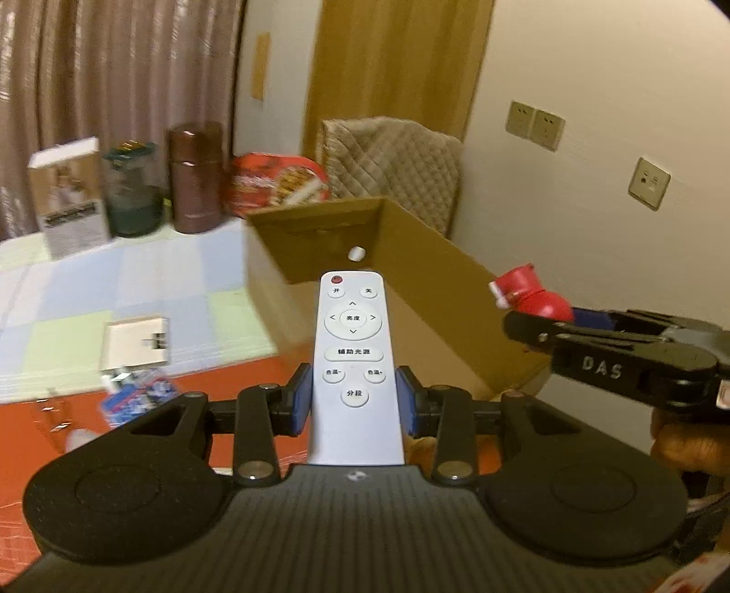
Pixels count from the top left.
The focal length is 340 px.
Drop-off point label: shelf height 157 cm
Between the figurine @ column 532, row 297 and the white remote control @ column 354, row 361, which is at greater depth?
the figurine
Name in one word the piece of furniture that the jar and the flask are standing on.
Table
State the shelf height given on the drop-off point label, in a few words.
157 cm
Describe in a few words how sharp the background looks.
Blurry and out of focus
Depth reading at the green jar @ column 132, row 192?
48.3 cm
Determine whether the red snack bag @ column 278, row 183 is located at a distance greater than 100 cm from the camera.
no
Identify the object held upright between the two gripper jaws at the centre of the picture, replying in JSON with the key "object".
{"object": "white remote control"}
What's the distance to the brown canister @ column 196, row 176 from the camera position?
51.7 cm
